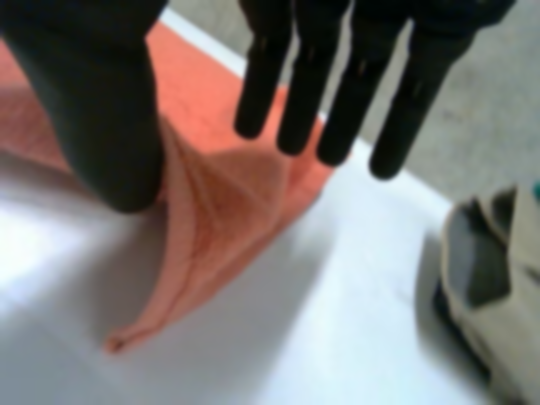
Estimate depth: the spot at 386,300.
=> approximately 0.212 m
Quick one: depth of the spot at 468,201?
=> approximately 0.294 m
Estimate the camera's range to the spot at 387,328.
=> approximately 0.194 m
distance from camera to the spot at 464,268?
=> approximately 0.215 m
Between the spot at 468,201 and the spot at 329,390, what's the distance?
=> approximately 0.227 m
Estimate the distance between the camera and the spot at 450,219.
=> approximately 0.279 m
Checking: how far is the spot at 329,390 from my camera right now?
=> approximately 0.147 m
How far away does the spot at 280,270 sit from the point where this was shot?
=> approximately 0.190 m
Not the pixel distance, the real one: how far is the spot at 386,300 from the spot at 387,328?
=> approximately 0.022 m
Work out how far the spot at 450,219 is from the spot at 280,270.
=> approximately 0.174 m
